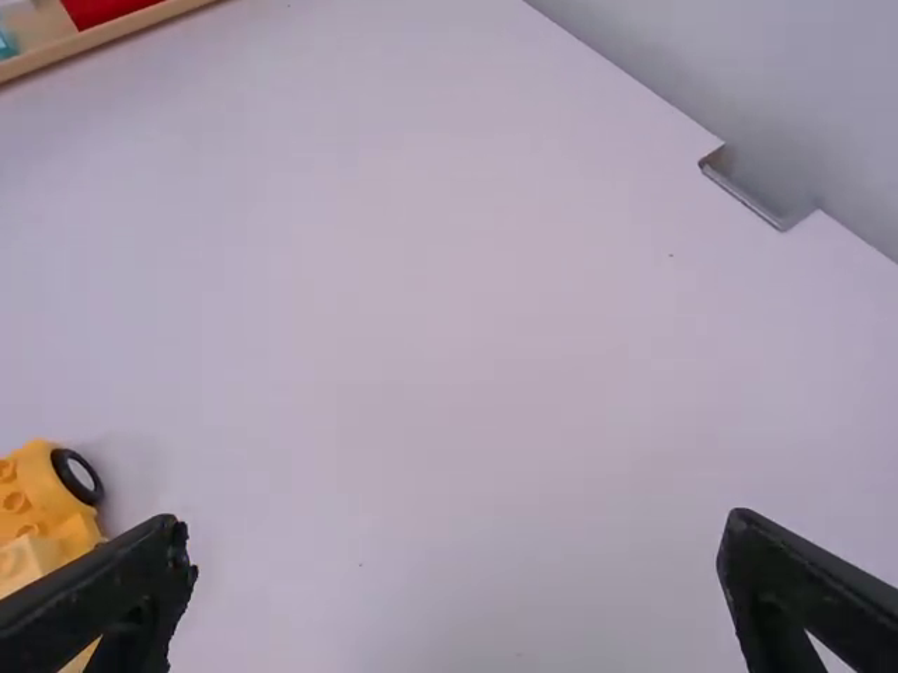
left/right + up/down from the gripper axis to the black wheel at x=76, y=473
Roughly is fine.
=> Left: 16 centimetres and down: 8 centimetres
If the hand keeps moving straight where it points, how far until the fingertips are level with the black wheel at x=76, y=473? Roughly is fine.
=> About 11 centimetres
